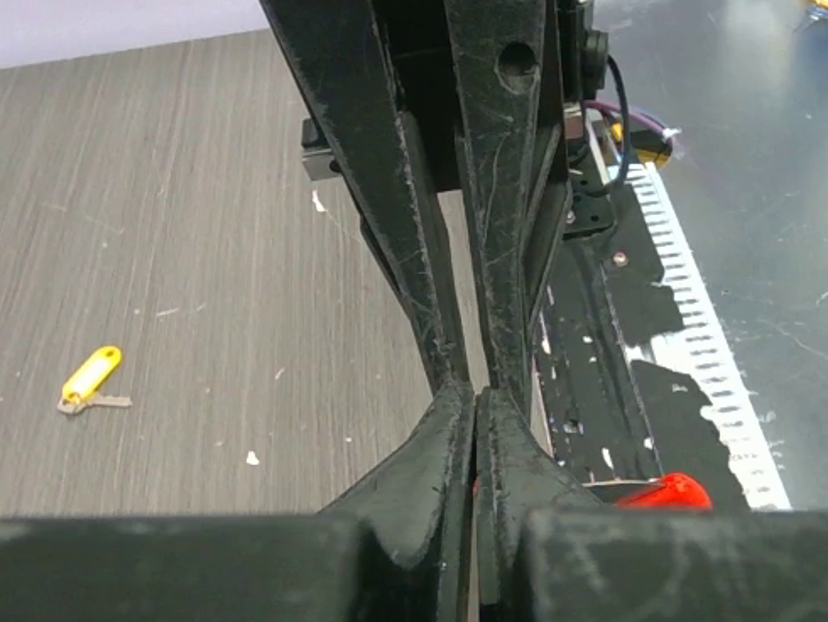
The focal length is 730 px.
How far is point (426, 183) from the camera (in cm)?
15.7
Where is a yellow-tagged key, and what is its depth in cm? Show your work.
Pixel: (102, 364)
Edge pixels: (66, 401), (117, 350)
Span in pixels = sqrt((117 - 66)^2 + (401 - 350)^2) = 72 px
True span: about 4.8 cm
Depth = focal length * true span / span in pixels = 730 * 4.8 / 72 = 48.7 cm
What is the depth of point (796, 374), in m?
0.470
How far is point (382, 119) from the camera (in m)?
0.149
